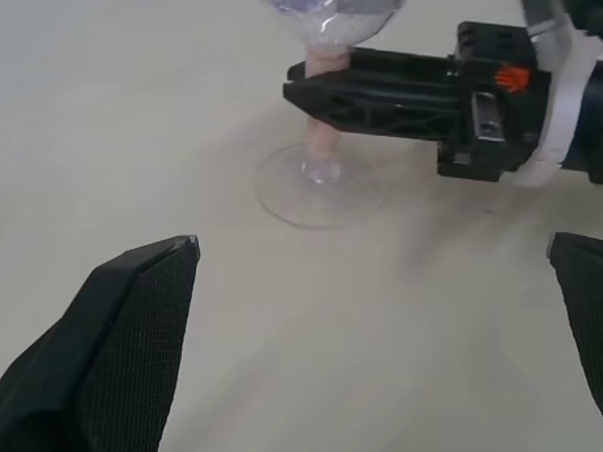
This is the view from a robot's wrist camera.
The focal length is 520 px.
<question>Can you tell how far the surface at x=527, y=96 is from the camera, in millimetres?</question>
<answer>185 millimetres</answer>
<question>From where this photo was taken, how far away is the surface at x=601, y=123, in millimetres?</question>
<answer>186 millimetres</answer>
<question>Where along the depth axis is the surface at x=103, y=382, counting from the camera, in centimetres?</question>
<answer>6.6 centimetres</answer>
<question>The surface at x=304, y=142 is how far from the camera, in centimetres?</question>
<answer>29.0 centimetres</answer>
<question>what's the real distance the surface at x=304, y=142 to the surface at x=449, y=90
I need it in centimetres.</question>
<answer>10.8 centimetres</answer>
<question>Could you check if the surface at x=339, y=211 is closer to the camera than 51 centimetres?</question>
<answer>yes</answer>
